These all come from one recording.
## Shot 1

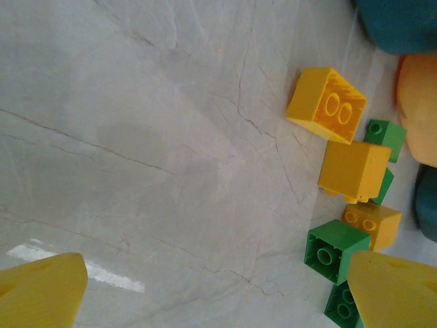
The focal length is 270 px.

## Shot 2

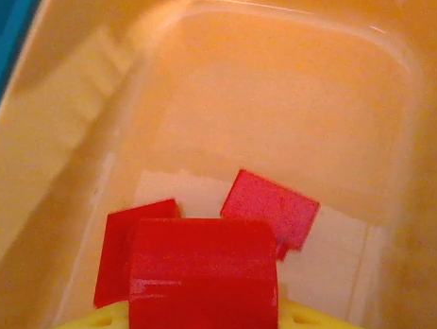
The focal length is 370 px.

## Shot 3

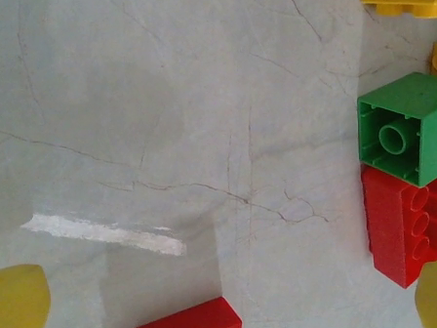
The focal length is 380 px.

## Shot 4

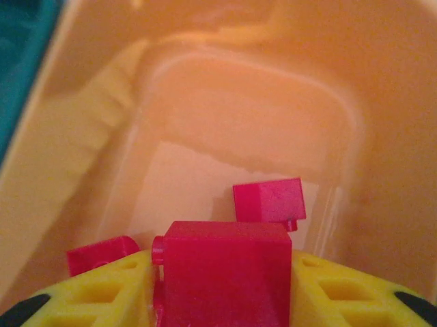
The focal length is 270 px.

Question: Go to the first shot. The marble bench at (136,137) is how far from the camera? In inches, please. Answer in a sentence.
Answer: It's roughly 4.7 in from the lens.

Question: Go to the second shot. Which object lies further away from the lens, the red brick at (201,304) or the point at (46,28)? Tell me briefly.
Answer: The point at (46,28), I'd say.

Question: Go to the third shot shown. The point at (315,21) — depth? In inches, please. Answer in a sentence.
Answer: It's 5.3 in away.

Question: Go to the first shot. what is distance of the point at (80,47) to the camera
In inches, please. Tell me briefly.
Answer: 3.9 in from the camera.

